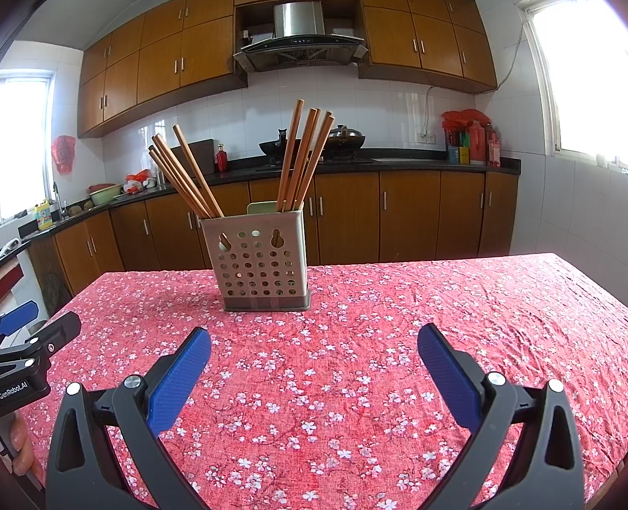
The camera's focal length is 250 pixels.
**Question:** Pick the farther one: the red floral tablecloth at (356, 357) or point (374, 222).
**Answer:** Probably point (374, 222).

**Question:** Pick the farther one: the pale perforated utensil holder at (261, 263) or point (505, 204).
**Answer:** Probably point (505, 204).

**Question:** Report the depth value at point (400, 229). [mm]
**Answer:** Roughly 1483 millimetres from the viewpoint.

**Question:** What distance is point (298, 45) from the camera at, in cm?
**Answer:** Approximately 114.0 centimetres.

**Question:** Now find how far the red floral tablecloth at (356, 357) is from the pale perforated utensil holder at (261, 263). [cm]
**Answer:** 16.6 centimetres or so.

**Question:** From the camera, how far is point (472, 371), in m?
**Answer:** Roughly 0.065 metres.

